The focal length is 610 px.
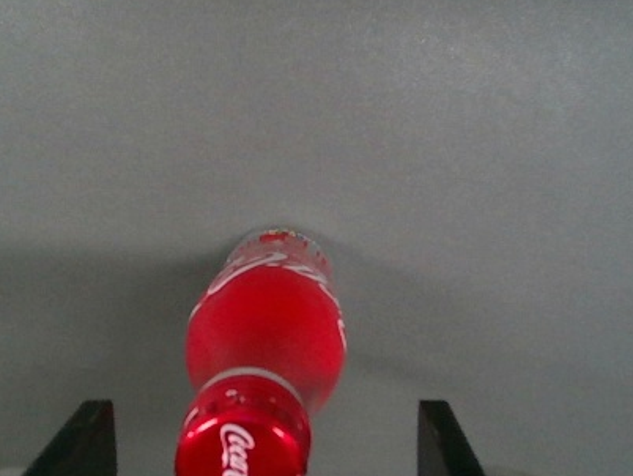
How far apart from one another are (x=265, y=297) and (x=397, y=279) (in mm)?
132

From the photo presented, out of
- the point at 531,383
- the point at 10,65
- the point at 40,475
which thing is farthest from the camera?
the point at 531,383

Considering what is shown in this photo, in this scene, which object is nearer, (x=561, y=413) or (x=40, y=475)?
(x=40, y=475)

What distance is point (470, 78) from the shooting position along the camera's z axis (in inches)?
11.48

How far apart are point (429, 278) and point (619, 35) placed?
14.9 cm

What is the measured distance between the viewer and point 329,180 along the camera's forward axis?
0.968 ft

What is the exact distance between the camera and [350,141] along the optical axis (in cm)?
29.3

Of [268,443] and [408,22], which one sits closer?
[268,443]

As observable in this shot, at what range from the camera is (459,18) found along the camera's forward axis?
0.288 metres

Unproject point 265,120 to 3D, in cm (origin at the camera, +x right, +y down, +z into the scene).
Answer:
(-2.5, -5.7, 29.1)

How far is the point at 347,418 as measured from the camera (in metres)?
0.310

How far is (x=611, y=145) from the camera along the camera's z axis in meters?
0.297

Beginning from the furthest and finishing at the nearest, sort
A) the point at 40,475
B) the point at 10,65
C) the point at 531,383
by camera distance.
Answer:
1. the point at 531,383
2. the point at 10,65
3. the point at 40,475

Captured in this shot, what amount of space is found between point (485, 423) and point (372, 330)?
7.5 centimetres

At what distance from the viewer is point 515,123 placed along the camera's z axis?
295mm

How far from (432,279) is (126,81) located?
0.177 m

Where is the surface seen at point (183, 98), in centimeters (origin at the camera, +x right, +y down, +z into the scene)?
(-6.4, -6.7, 28.8)

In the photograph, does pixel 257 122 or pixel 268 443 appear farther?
pixel 257 122

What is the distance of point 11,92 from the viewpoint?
0.285m

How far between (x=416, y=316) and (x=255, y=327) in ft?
0.496

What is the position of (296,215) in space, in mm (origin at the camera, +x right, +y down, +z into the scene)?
(-10, -11, 297)

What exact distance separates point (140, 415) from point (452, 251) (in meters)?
0.176

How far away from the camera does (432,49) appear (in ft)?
0.950
